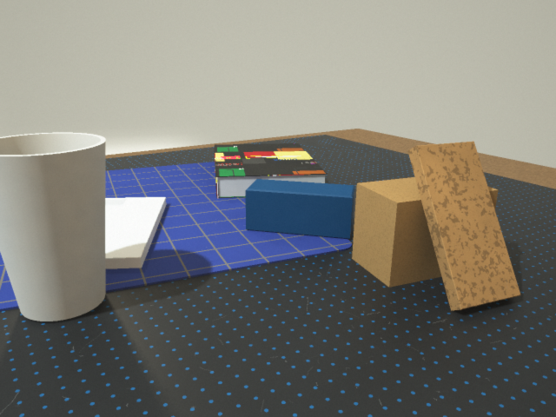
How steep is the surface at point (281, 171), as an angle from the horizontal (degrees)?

2

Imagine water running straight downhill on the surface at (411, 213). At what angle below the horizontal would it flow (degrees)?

90

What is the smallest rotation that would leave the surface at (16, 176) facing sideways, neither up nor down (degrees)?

6

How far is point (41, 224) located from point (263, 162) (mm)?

366

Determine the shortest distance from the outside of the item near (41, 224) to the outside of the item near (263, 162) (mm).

217

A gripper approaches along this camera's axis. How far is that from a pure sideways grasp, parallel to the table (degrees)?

19

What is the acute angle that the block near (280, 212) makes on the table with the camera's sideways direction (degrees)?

12

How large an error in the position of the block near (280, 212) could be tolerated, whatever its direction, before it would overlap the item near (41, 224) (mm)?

146

